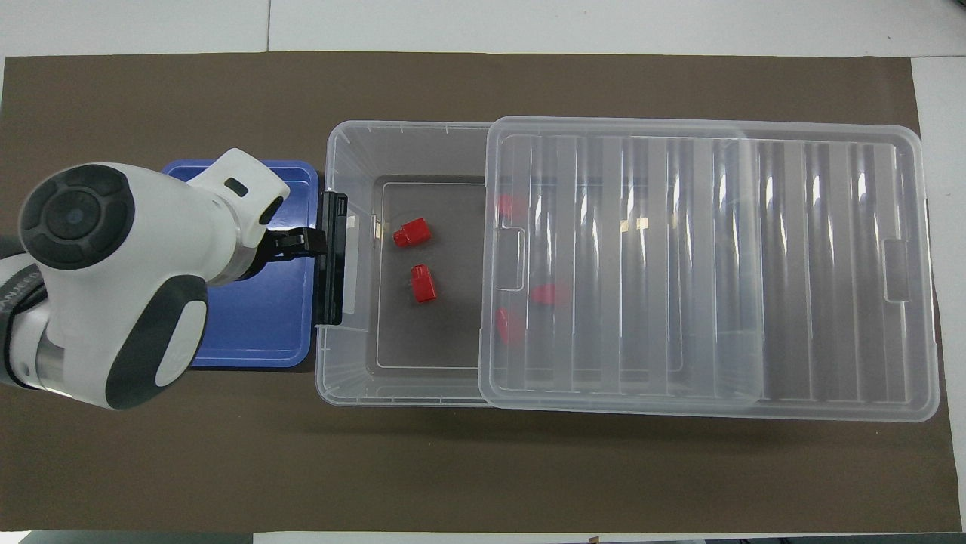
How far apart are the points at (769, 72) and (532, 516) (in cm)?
84.1
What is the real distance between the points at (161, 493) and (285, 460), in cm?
20.0
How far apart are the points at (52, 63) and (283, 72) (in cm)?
41.9
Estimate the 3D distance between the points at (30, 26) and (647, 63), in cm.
109.3
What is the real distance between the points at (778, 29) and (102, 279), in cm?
105.0
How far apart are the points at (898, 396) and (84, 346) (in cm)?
85.7
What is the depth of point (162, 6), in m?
0.92
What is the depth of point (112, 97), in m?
0.89
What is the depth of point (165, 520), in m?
0.81
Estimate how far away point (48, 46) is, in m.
0.92
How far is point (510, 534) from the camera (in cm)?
81.2
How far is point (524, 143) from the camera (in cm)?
70.2
